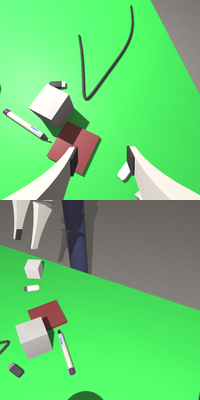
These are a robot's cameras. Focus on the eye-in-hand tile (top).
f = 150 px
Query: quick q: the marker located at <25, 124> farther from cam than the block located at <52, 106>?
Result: yes
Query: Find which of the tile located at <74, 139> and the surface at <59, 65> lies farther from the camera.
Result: the surface at <59, 65>
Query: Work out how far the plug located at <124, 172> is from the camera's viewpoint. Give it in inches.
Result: approx. 11.1 inches
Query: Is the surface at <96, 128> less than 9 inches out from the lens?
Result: no
